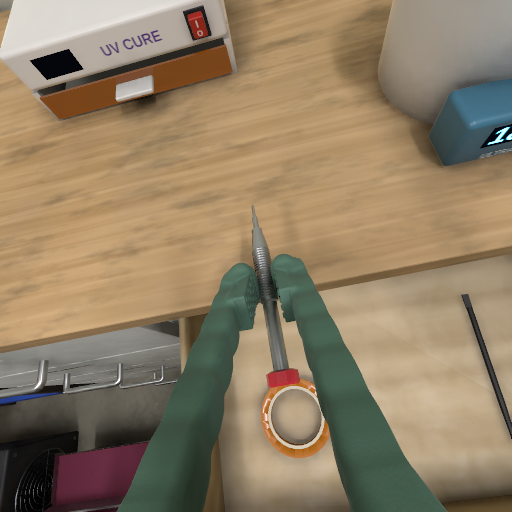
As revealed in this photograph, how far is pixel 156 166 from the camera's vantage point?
0.944ft

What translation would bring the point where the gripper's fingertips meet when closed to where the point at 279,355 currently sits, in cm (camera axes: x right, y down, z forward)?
(0.7, 3.8, -1.9)

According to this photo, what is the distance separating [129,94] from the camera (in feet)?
0.97

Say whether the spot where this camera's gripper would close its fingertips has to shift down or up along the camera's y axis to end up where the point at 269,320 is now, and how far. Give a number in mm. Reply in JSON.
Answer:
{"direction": "down", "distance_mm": 21}

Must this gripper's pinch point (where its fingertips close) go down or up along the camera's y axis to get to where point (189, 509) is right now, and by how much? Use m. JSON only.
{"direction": "down", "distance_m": 0.039}

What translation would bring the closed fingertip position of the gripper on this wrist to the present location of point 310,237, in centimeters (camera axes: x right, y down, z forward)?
(3.8, -2.9, 6.2)

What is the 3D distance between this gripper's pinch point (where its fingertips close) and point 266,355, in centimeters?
21.1

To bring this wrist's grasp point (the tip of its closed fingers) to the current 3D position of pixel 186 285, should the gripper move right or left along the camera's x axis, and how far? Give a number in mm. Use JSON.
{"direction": "left", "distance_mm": 61}

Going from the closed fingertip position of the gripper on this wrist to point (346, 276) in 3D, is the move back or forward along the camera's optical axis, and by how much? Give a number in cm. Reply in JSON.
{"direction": "forward", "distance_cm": 4.6}

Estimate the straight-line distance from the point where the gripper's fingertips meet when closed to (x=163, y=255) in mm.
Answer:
115

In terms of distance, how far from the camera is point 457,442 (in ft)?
0.97

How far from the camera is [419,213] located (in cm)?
22.7

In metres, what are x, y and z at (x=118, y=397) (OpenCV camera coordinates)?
(-0.439, 0.452, 0.944)

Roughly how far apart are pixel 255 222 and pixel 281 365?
88mm

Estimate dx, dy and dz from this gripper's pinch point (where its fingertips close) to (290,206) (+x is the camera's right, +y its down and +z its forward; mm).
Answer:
(23, -56, 75)

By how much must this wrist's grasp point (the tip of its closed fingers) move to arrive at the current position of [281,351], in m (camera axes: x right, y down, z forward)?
(0.008, 0.036, -0.018)

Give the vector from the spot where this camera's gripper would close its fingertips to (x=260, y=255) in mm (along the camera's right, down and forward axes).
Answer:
(-3, -14, 4)

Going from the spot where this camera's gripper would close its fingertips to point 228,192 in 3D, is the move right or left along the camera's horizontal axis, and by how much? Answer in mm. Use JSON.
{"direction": "left", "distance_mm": 30}
